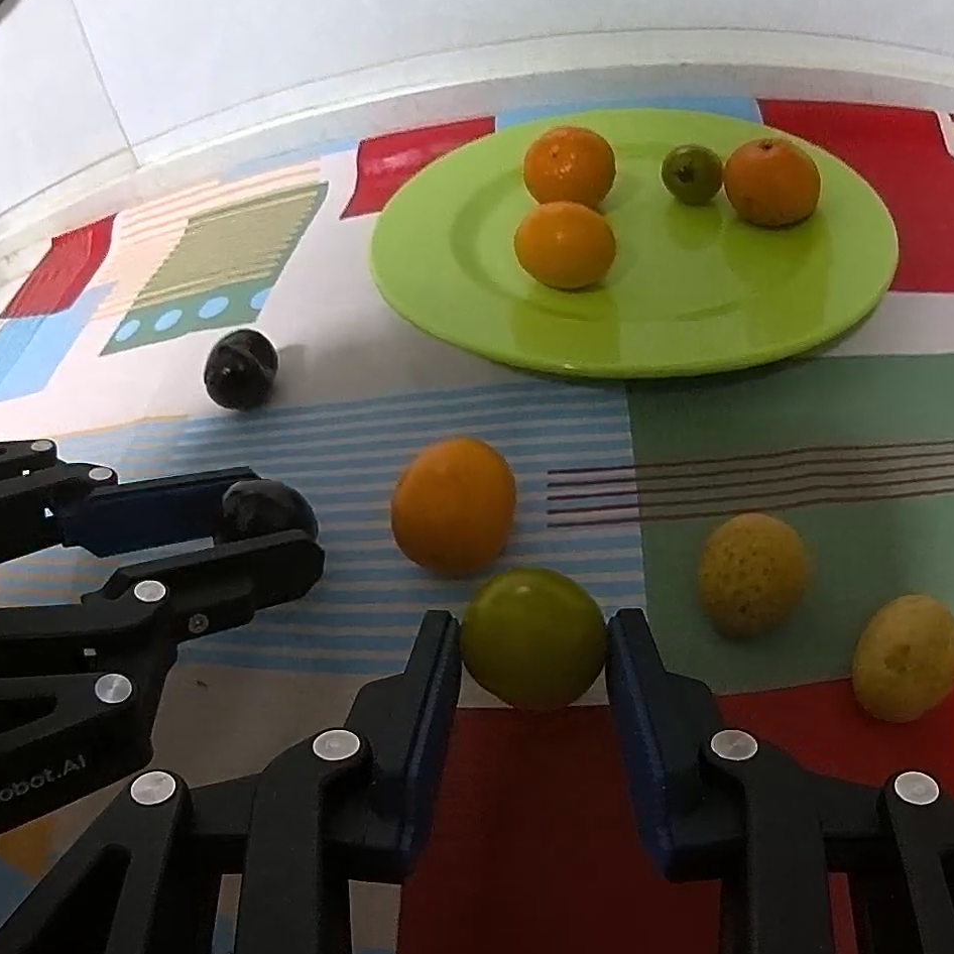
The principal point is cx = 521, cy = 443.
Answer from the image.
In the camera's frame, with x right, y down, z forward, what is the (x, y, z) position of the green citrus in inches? (0.0, 1.3, 4.2)
